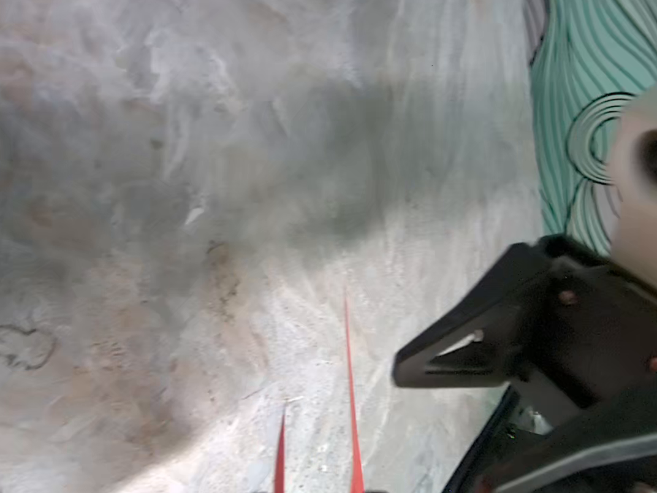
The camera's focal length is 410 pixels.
Relative to the camera, the spot at <15, 1> sits at a depth of 0.15 m.
Between the spot at <281, 85> and the spot at <616, 492>, the one that lies farther from the camera is the spot at <281, 85>.
Taking depth into account, the spot at <281, 85> and the spot at <322, 414> are 0.19 m apart.
